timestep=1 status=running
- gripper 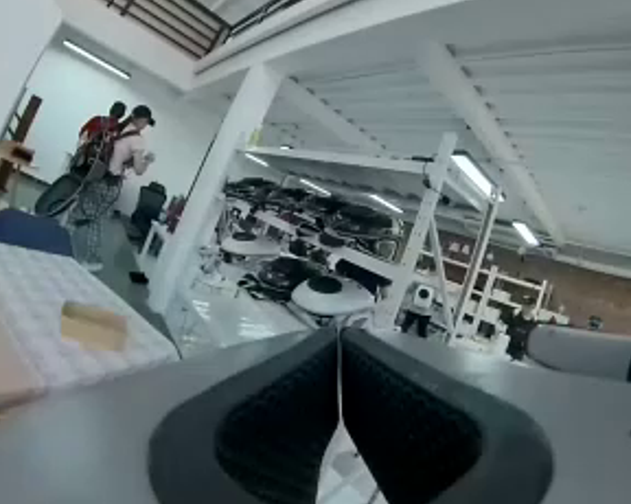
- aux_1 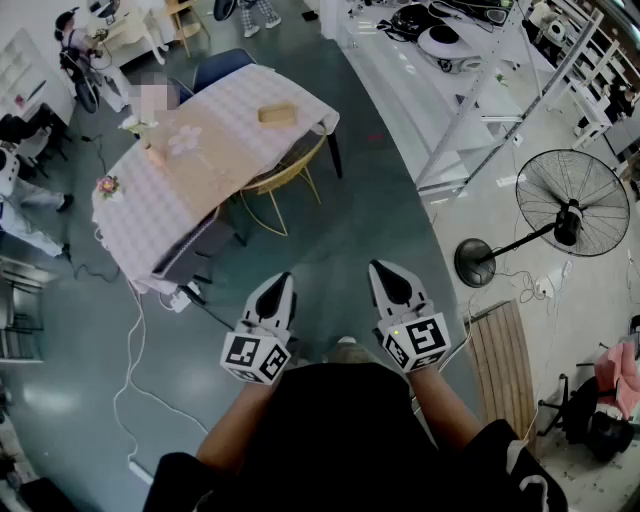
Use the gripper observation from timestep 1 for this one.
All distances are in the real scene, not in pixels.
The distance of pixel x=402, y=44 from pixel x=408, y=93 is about 1.0 meters.
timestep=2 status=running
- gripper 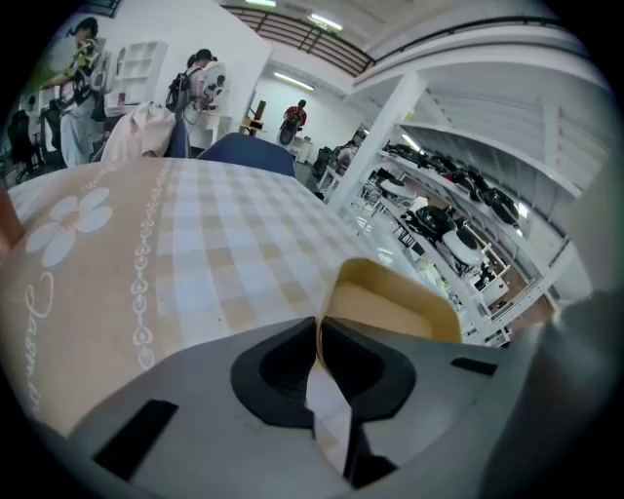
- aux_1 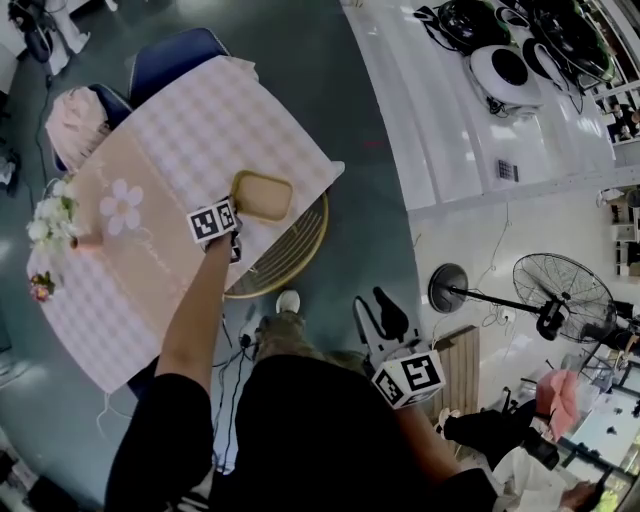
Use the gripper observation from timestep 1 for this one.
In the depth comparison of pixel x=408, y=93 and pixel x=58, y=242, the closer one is pixel x=58, y=242.
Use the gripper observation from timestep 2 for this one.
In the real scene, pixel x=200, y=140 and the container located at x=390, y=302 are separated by 2.9 meters, point to point.
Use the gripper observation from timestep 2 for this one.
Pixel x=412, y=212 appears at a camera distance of 1.0 meters.
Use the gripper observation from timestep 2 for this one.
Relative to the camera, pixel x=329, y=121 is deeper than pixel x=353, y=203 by 1.6 meters.
